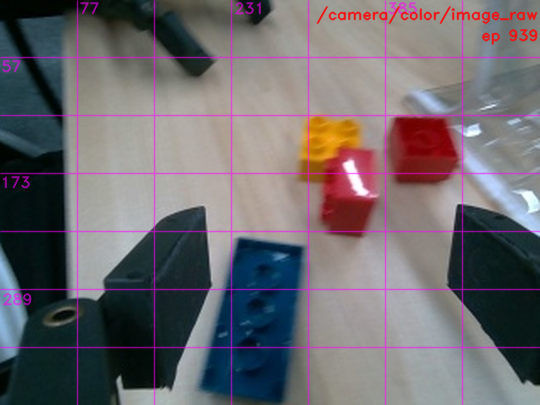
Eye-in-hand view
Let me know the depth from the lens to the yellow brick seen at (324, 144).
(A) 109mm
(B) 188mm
B

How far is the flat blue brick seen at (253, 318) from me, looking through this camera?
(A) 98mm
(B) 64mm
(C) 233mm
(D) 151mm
D

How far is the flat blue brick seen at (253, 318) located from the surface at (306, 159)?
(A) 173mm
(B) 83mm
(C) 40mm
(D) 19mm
B

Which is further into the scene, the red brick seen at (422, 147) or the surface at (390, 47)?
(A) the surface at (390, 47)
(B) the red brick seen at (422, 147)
A

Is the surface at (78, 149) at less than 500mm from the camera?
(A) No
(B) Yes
B

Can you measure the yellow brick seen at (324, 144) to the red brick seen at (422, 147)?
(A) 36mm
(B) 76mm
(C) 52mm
C

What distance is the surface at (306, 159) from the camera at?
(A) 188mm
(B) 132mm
A

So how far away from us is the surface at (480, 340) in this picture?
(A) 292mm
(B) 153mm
B

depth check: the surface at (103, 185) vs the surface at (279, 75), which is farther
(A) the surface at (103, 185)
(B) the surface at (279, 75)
B

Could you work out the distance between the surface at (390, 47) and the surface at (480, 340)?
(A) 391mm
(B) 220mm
B

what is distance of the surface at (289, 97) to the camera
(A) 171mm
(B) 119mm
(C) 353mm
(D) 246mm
D

